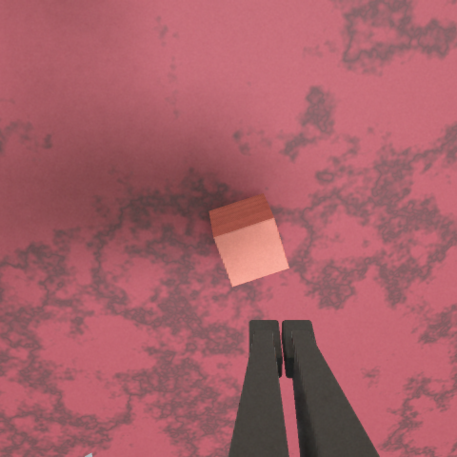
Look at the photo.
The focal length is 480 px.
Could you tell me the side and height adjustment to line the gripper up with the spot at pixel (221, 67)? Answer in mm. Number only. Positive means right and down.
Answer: [-21, -69]
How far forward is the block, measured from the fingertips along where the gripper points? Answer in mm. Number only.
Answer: 69
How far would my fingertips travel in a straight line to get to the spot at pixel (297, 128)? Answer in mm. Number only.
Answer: 105
